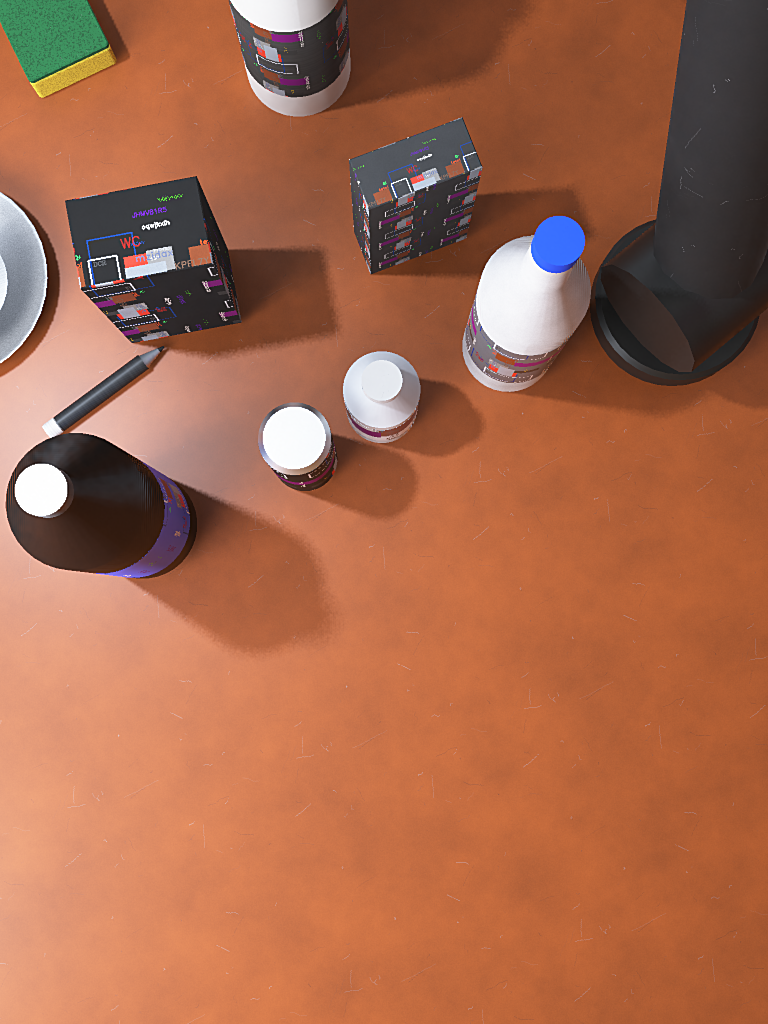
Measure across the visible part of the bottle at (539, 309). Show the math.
Physical size ~ 7.3 cm
Edges: (483, 271), (572, 332)
Size in the image = sqrt((572 - 483)**2 + (332 - 271)**2) = 108 px
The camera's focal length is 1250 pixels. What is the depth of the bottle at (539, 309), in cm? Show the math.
Depth = focal length * physical size / size in the image = 1250 * 7.3 / 108 = 84.5 cm
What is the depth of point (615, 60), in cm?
105.7
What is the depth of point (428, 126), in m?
1.052
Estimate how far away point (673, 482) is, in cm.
102.9
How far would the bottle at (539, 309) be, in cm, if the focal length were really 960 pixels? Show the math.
Depth = focal length * physical size / size in the image = 960 * 7.3 / 108 = 64.9 cm
